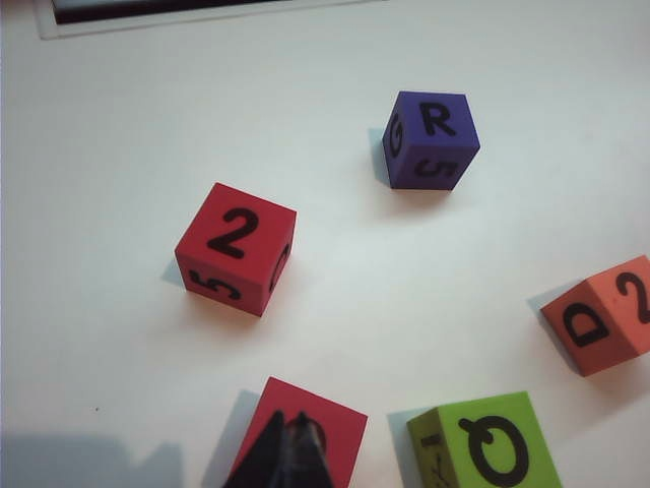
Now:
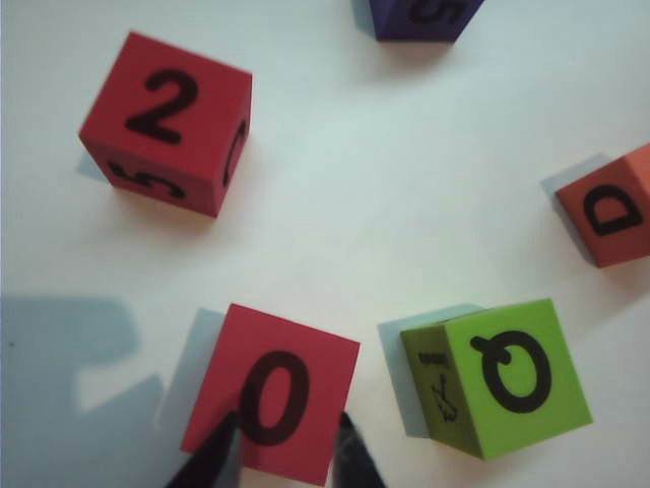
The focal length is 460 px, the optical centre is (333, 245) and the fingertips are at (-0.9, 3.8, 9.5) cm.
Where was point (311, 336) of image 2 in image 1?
[329, 407]
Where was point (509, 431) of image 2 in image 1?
out of view
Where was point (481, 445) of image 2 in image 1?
out of view
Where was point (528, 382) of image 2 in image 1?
[508, 461]
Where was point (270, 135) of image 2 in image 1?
[308, 256]
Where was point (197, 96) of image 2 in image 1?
[257, 226]
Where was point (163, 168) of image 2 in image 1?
[228, 275]
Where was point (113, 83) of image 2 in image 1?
[201, 217]
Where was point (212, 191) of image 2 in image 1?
[261, 294]
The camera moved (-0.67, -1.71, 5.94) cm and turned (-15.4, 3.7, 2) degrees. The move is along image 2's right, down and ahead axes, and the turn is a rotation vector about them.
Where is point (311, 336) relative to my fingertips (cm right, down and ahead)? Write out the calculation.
Match in image 1: (329, 407)
Lens distortion: small
With the camera's turn undone = (329, 407) rotated by (15.4, -3.7, -2) degrees = (303, 278)
Disparity in y = 278 − 336 = -58 px
Pixels from centre = 278 − 245 = 33 px
Depth = (focal length × move down − pixels from centre × move ahead) / disparity = (460 × (-1.71) − 33 × 5.94) / (-58) = (-786.6 − 196.02) / (-58) = -982.62 / (-58) = 16.9 cm
Right of the camera = (x − centre x) × depth / focal length = (311 − 333) × 16.9 / 460 = -0.8 cm
Down from the camera = (y − centre y) × depth / focal length = (336 − 245) × 16.9 / 460 = 3.3 cm
From the fingertips = (right, down, depth) − fingertips = (-0.8, 3.3, 16.9) − (-0.9, 3.8, 9.5) = (0.1, -0.5, 7.4) cm
Would the fingertips close on that exact spot? no
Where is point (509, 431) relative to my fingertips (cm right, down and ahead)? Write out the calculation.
Match in image 1: out of view, so can't triangulate
Estimated depth ≈ 17.5 cm
Right of the camera = (x − centre x) × depth / focal length = (509 − 333) × 17.5 / 460 = 6.7 cm
Down from the camera = (y − centre y) × depth / focal length = (431 − 245) × 17.5 / 460 = 7.1 cm
From the fingertips = (right, down, depth) − fingertips = (6.7, 7.1, 17.5) − (-0.9, 3.8, 9.5) = (7.6, 3.3, 8.0) cm
Would the fingertips close on that exact spot? no
